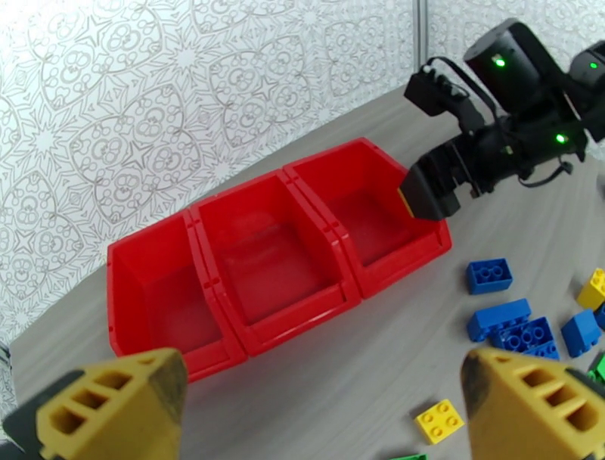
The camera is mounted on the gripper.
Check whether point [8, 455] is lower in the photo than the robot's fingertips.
Yes.
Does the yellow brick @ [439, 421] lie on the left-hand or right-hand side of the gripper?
Right!
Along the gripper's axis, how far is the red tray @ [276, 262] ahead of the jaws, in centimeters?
That'd be 25.1 centimeters.
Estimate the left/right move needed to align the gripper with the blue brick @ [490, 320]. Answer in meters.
About 0.165 meters right, I think.
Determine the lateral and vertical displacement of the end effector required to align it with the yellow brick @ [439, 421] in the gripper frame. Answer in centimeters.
It's 10.2 centimeters right and 16.1 centimeters down in the gripper's frame.
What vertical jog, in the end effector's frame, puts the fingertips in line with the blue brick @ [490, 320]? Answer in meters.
The up/down offset of the blue brick @ [490, 320] from the tool axis, in the gripper's own frame, is 0.117 meters down.
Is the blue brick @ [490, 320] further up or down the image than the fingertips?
The blue brick @ [490, 320] is further up in the image.
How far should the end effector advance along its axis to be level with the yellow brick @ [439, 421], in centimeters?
Close to 4.9 centimeters.
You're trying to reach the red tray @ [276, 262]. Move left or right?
Left, judging by the image.
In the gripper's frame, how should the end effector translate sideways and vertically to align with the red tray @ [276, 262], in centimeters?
In gripper coordinates, pointing the fingers straight at the red tray @ [276, 262] calls for a shift of 4.8 centimeters left and 13.1 centimeters down.
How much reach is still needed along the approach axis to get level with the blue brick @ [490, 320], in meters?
Approx. 0.125 meters.
